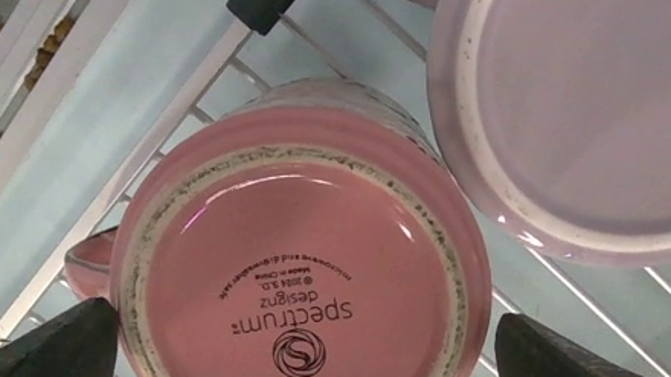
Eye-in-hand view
The gripper needs to line up with the lilac-white cup at <653, 49>; what side-to-side move does that take? Round it. Tell me briefly.
Approximately 0.08 m to the right.
How far away along the pointing direction is the lilac-white cup at <653, 49> from the gripper fingertips? Round it. Tell me briefly.
Something like 0.05 m.
From the camera, how far is the upturned pink cup at <304, 309>? Round it. Tell me briefly.
Close to 0.14 m.
